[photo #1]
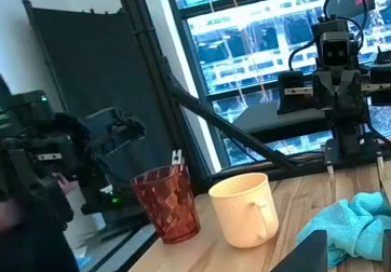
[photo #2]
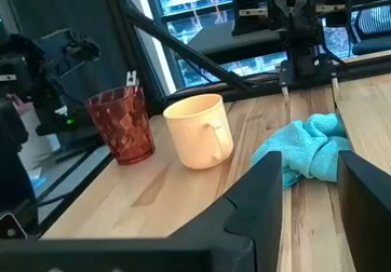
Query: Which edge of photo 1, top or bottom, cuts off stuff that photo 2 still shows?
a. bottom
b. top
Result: a
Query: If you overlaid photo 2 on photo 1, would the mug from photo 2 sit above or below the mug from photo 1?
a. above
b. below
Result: a
